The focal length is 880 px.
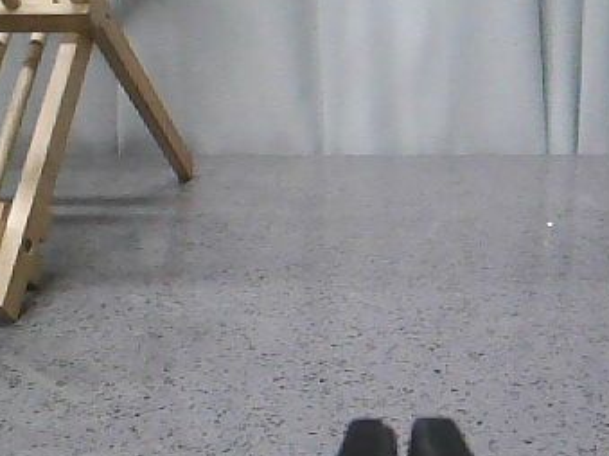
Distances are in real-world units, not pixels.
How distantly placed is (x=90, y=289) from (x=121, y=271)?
29mm

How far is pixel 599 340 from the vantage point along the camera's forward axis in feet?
1.290

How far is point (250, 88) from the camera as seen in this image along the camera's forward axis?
77.6cm

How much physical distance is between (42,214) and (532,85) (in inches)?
17.08

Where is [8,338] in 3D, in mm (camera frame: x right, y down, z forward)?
(-137, 52, 435)

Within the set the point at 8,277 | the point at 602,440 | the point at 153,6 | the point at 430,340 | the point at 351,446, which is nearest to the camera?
the point at 351,446

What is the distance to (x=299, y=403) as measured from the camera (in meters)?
0.356

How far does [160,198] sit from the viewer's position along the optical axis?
0.664m

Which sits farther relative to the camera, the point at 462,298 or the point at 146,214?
the point at 146,214

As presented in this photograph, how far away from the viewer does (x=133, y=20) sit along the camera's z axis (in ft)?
2.504

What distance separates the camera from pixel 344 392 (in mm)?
362

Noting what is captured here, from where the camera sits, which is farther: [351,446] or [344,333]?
[344,333]

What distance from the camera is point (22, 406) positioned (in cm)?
36.9

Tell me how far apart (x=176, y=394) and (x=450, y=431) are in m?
0.280

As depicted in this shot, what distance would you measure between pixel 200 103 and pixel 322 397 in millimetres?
470

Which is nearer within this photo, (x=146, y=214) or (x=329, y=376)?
(x=329, y=376)

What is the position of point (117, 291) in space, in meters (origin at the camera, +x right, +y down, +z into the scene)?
(-0.099, 0.034, 0.487)

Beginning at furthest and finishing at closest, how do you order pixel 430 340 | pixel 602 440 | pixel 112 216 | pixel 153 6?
1. pixel 153 6
2. pixel 112 216
3. pixel 430 340
4. pixel 602 440

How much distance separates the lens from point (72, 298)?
1.582ft

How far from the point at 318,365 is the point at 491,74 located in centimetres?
42.4

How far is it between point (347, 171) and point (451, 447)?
24.43 inches

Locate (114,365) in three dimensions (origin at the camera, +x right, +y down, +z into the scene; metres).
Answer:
(-0.082, 0.060, 0.401)

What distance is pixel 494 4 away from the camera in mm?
717
